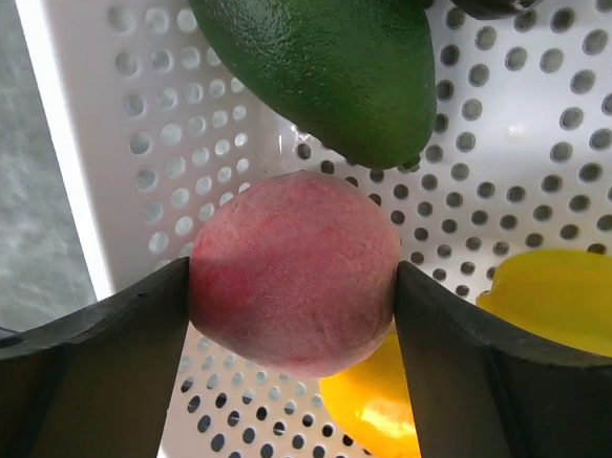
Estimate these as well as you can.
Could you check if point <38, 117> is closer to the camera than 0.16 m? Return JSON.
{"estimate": false}
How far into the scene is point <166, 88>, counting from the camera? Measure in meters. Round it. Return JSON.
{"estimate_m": 0.12}
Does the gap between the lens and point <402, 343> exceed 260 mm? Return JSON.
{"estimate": false}
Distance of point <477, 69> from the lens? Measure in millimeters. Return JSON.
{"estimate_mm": 140}
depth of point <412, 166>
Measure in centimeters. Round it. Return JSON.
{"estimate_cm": 15}
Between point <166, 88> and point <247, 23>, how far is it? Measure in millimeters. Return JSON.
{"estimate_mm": 34}
